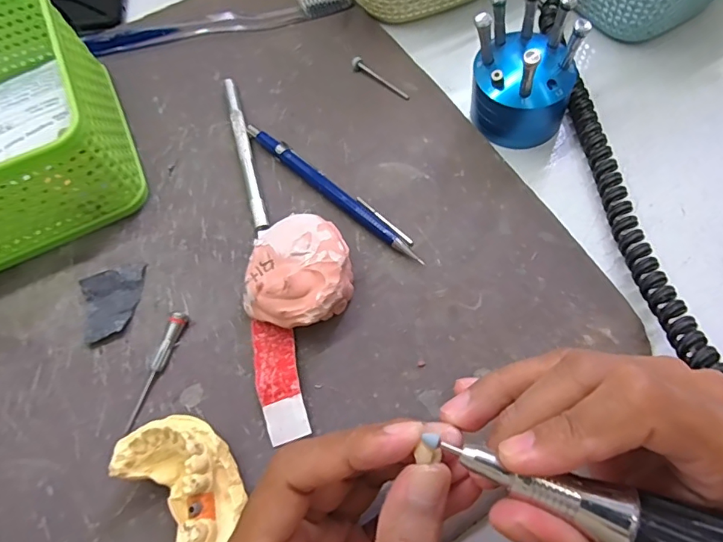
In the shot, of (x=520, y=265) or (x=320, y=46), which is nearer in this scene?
(x=520, y=265)

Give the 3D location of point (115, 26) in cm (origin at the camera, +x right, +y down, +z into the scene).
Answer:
(-16.7, -17.1, 36.1)

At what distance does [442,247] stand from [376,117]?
101 mm

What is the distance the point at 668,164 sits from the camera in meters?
0.261

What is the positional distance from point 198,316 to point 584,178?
229 mm

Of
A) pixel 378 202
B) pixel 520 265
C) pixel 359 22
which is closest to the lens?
pixel 520 265

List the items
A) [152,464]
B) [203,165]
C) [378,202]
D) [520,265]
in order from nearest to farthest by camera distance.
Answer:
1. [152,464]
2. [520,265]
3. [378,202]
4. [203,165]

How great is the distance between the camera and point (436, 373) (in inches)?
9.27

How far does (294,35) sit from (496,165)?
17.5 cm

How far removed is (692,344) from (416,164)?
17.6cm

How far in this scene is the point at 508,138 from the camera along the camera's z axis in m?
0.276

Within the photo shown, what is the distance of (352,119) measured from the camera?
1.005 ft

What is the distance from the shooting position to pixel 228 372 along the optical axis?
0.828ft

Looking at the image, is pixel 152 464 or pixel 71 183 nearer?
pixel 152 464

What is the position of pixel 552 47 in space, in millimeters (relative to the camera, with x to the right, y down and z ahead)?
(110, -128, 258)

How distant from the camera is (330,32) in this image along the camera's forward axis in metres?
0.337

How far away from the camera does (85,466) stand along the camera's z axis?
0.802 ft

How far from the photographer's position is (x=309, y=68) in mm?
328

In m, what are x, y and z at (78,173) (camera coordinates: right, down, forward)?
(-0.137, -0.049, 0.262)

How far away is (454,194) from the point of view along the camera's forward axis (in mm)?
274

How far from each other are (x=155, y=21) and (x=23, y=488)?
29.8 centimetres

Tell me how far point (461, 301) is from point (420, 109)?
5.12 inches

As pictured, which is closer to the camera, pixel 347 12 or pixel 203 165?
pixel 203 165
